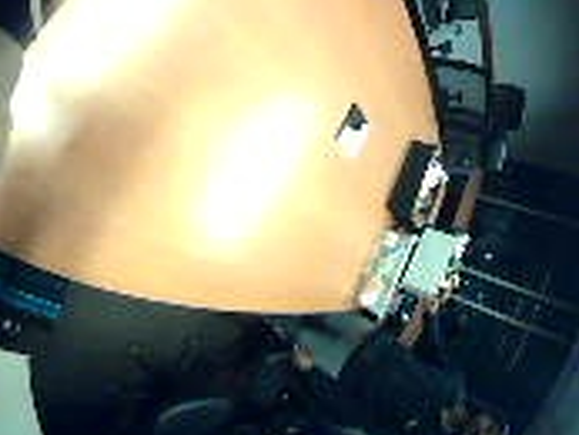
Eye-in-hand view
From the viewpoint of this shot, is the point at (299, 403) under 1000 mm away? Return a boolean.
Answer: false
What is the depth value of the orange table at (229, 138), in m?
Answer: 0.529 m
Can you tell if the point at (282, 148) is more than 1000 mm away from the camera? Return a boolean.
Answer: false
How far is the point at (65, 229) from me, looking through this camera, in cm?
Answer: 36.0 cm
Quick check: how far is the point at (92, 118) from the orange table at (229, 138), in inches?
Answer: 11.2 in
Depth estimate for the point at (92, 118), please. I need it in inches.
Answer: 13.0 in
